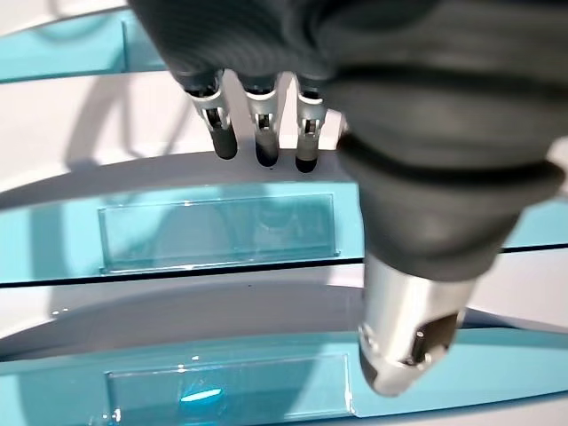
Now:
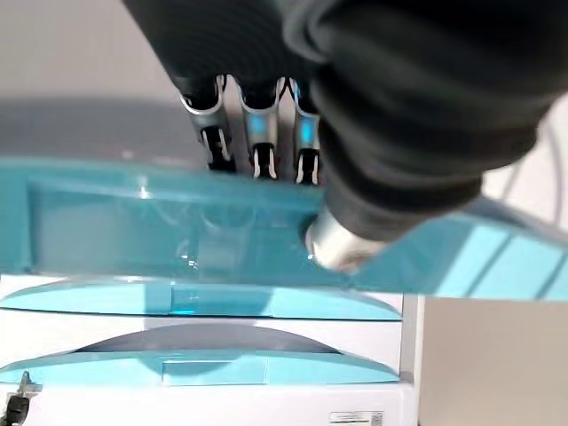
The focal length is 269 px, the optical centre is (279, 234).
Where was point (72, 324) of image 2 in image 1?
out of view
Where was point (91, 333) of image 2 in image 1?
out of view
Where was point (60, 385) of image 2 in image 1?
out of view
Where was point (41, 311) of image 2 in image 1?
out of view
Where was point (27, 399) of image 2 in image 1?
out of view
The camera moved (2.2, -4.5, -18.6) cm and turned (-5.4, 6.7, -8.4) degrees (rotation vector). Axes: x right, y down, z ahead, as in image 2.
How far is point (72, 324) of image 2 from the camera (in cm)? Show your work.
In image 1: out of view, so can't triangulate
Depth by eye: about 21.2 cm
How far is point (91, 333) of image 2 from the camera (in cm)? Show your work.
In image 1: out of view, so can't triangulate
Depth by eye: about 21.2 cm
